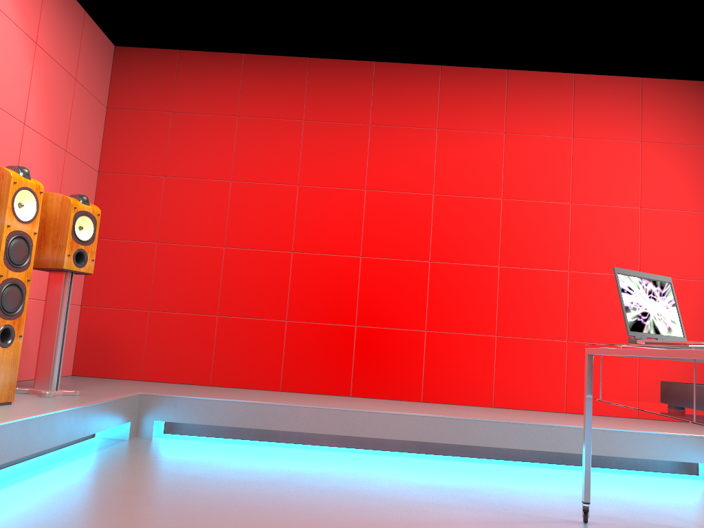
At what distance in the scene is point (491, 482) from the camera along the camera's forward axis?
2977 mm

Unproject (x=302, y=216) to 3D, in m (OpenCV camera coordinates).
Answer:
(-0.37, -0.35, 4.47)

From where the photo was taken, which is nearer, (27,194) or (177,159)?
(27,194)

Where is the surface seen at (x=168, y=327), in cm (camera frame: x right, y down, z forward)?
(-132, 46, 439)

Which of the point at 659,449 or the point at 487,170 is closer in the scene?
the point at 659,449

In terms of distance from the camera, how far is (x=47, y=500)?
2.14 metres

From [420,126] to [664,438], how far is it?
8.58 feet

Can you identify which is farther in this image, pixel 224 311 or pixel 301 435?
pixel 224 311

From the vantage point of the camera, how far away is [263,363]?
4339mm

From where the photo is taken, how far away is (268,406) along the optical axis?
351cm

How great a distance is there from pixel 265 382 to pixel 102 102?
240cm

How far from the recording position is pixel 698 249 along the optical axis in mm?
4381

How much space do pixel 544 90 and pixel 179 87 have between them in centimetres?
275

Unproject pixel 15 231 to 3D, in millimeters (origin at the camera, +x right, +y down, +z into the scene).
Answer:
(-1462, -142, 2649)

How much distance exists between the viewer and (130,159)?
455 centimetres

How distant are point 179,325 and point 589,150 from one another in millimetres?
3253

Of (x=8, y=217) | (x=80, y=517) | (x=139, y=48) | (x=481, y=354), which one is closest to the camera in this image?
(x=80, y=517)

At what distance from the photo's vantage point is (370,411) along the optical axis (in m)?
3.50

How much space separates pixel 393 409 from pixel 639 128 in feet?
9.12

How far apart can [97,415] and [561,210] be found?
3.33 metres

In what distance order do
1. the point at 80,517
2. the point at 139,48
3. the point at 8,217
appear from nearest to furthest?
the point at 80,517 → the point at 8,217 → the point at 139,48

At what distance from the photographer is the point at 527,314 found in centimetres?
435

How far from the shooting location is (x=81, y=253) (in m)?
3.22
